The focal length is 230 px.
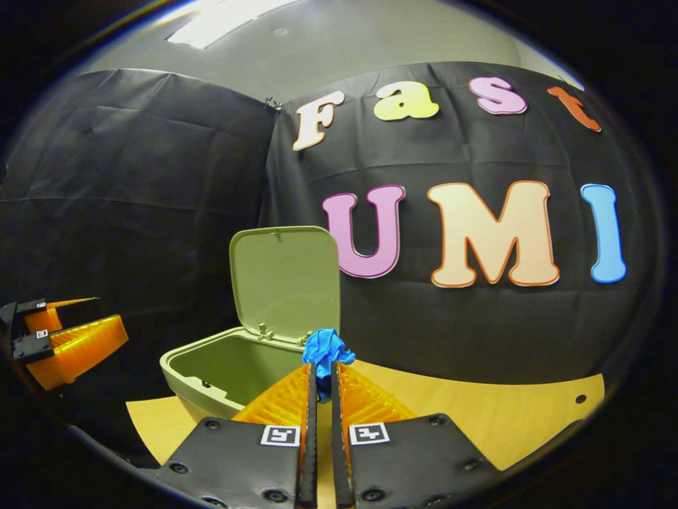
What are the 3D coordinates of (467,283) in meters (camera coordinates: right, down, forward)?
(0.342, 0.082, 0.520)

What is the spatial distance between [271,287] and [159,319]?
0.602m

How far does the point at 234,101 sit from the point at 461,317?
1.271 meters

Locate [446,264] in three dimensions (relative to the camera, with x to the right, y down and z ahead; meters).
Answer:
(0.290, 0.027, 0.555)

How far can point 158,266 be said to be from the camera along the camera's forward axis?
22.46 inches

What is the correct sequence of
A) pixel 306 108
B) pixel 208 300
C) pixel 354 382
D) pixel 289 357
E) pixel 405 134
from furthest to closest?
1. pixel 306 108
2. pixel 208 300
3. pixel 405 134
4. pixel 289 357
5. pixel 354 382

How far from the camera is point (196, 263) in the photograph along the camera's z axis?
69.2 centimetres

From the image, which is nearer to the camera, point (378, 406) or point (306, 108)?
point (378, 406)

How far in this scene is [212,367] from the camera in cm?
27.0

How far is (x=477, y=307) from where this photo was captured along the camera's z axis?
49.9 centimetres

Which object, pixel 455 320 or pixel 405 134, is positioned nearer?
pixel 455 320

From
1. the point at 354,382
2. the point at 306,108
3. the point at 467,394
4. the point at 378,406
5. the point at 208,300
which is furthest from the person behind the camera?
the point at 306,108

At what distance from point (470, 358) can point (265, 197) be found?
3.385 feet

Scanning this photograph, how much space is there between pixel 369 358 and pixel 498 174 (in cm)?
75.3

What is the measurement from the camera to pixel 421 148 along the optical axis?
0.578 m

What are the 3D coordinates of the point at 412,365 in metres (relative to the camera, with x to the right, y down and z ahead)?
(0.233, 0.384, 0.592)

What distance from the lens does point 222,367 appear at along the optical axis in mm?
290

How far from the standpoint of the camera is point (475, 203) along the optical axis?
1.669ft

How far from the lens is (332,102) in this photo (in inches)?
29.48

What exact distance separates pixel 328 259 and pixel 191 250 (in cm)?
63.8

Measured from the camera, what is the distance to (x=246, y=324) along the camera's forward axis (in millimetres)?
347

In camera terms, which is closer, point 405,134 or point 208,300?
point 405,134

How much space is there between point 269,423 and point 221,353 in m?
0.300
